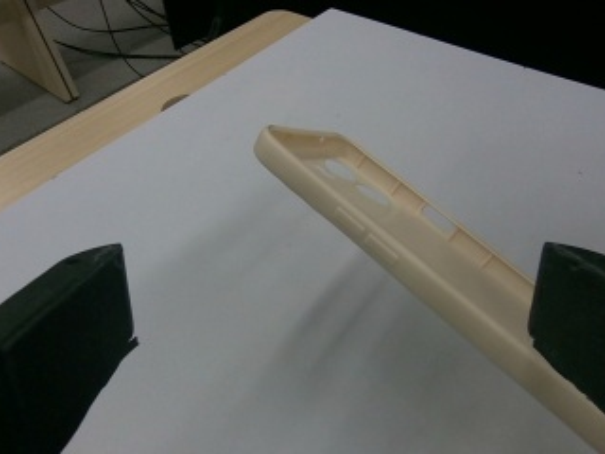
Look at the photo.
[request] Which is closer to the camera if you compare pixel (106, 190) and pixel (331, 375)? Reply in plain English.
[reply] Pixel (331, 375) is nearer the lens.
[request] Give me the range from the camera to pixel (458, 89). A rough figure will do. Reply in plain English.
[reply] It's 16 inches away.
[request] How much extra distance from the camera does pixel (373, 36) have compared with pixel (346, 265)? A rough figure will do. Reply in plain English.
[reply] Estimated 8 inches.
[request] Can you tell how far pixel (278, 331) is from the camera? A rough figure will do. Reply in plain English.
[reply] I'd estimate 10 inches.
[request] Depth reading at pixel (112, 299)? A rough figure will do. Reply in plain English.
[reply] Close to 3 inches.
